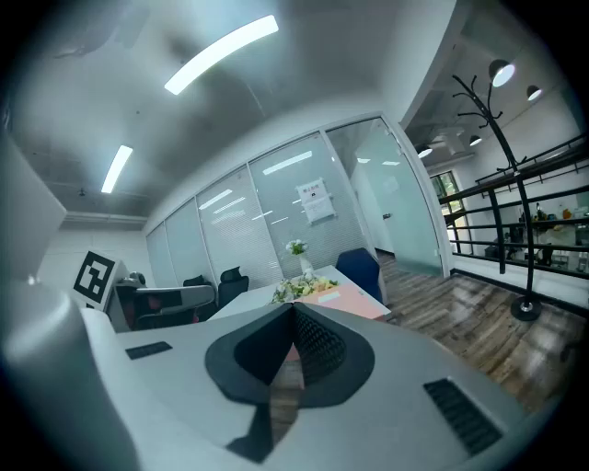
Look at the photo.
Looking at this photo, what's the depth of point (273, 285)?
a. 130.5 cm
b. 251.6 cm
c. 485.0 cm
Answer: a
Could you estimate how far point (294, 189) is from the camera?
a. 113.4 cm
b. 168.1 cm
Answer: b
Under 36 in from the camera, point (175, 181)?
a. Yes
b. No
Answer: b
